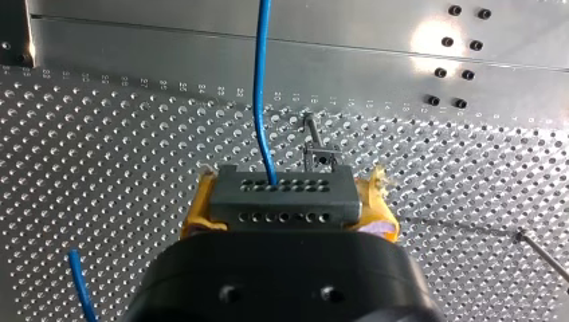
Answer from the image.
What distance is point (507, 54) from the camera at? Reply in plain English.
Point (507, 54) sits 0.419 meters from the camera.

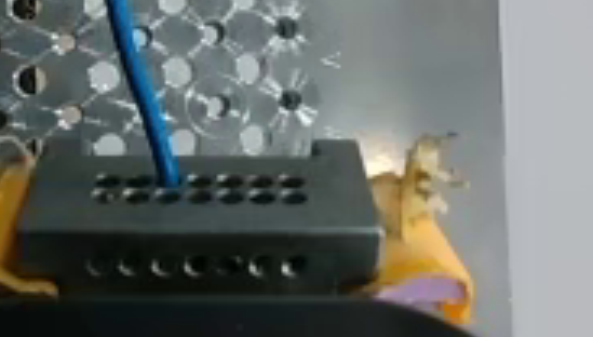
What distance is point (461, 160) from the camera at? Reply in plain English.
Point (461, 160) sits 0.286 meters from the camera.

